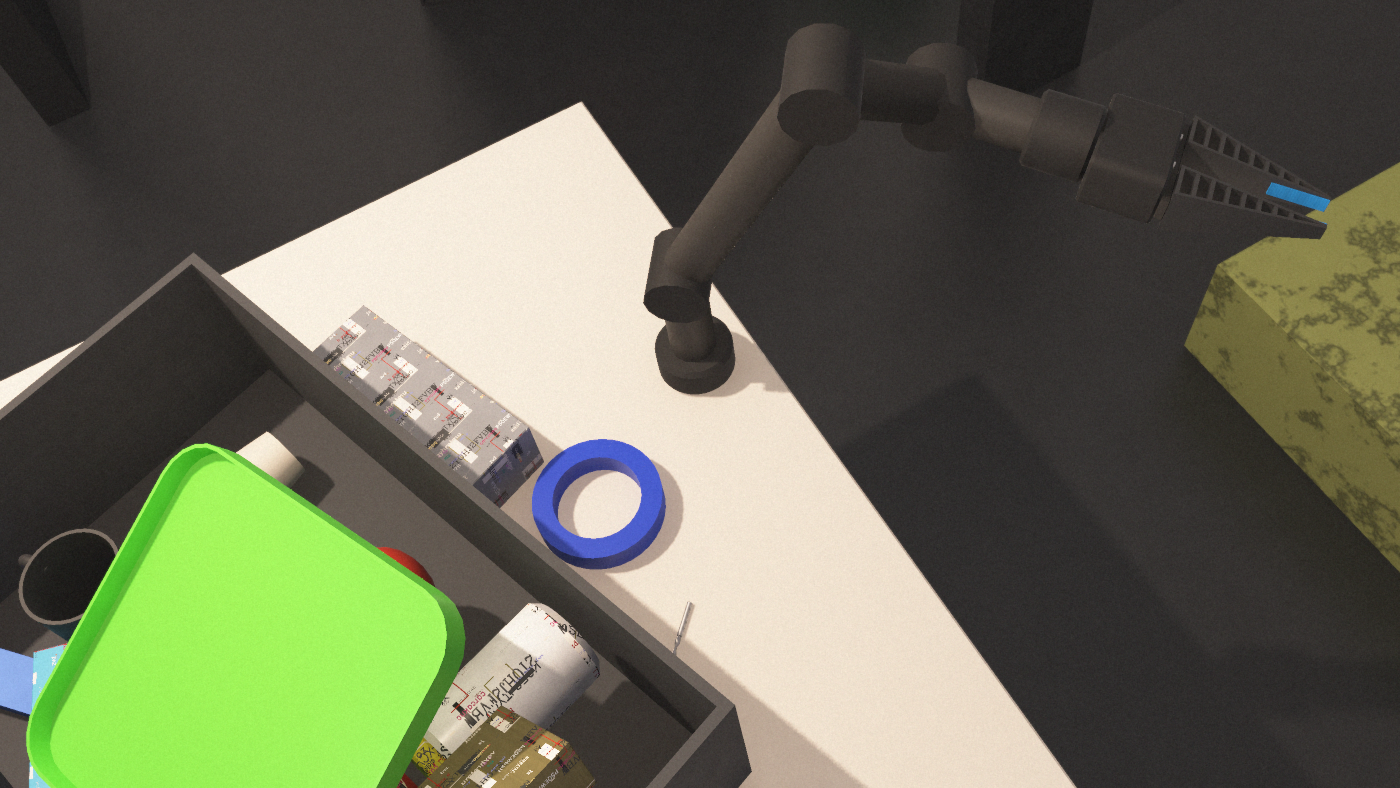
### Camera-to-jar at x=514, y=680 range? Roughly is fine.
Close to 88cm.

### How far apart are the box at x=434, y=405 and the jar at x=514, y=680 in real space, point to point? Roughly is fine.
Close to 30cm.

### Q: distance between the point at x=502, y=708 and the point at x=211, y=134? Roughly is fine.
Around 208cm.

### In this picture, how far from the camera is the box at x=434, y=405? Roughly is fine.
It's roughly 109cm from the lens.

